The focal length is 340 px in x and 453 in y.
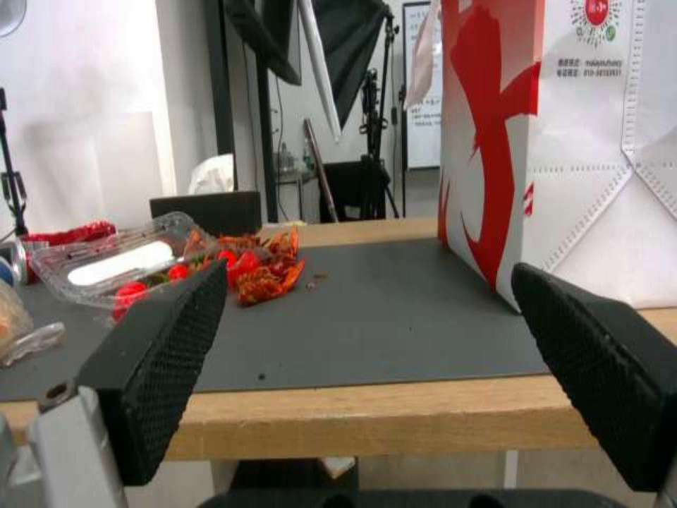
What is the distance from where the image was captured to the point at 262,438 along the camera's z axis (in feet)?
0.703

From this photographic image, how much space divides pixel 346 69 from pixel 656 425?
140.4cm

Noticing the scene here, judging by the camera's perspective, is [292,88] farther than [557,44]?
Yes

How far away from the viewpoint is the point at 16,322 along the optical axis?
0.301 metres

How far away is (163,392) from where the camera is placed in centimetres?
7.8

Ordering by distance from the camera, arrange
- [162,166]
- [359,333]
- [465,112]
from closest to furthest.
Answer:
[359,333]
[465,112]
[162,166]

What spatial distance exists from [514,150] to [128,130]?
0.837 meters

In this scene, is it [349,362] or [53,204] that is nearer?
[349,362]

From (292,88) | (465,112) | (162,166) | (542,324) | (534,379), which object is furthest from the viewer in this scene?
(292,88)

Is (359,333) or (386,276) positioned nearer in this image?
(359,333)

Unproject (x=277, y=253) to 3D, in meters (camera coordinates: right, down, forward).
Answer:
(-0.091, -0.002, 0.508)

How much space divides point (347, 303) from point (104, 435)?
1.008ft

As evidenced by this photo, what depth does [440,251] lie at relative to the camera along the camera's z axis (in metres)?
0.527

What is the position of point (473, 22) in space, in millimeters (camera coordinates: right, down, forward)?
(136, -177, 345)

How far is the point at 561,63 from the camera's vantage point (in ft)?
0.901

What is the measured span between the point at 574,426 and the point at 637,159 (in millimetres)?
201

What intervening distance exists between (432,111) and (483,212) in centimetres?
233.9

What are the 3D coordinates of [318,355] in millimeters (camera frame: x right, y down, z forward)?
(-16, 60, 274)

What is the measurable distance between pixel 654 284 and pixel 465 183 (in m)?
0.182

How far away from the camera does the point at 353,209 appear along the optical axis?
2.794m

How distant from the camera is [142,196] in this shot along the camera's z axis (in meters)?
0.837

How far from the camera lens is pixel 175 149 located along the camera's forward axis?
86.0cm

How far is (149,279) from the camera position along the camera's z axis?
0.405 metres
